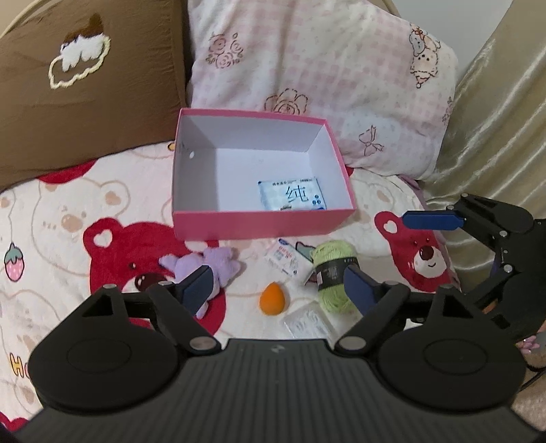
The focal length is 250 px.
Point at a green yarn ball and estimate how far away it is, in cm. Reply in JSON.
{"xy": [333, 272], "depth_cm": 40.0}
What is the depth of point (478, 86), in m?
0.608
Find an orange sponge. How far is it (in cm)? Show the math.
Location: (273, 299)
Edge pixels: (259, 298), (285, 298)
Span in pixels = 285 − 259 = 26 px
Actual span ≈ 4.0 cm
Distance = focal length × actual span ÷ span in pixels = 250 × 4.0 ÷ 26 = 38.5 cm
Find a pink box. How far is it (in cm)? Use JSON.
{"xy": [259, 227], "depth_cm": 40.0}
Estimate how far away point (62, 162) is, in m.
0.359
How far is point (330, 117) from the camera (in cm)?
52.5
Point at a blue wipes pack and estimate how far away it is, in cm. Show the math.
Location: (291, 198)
Edge pixels: (260, 197), (321, 193)
Span in pixels = √((321 − 260)² + (197 − 193)²) = 61 px
Actual span ≈ 12.4 cm
Distance = focal length × actual span ÷ span in pixels = 250 × 12.4 ÷ 61 = 50.8 cm
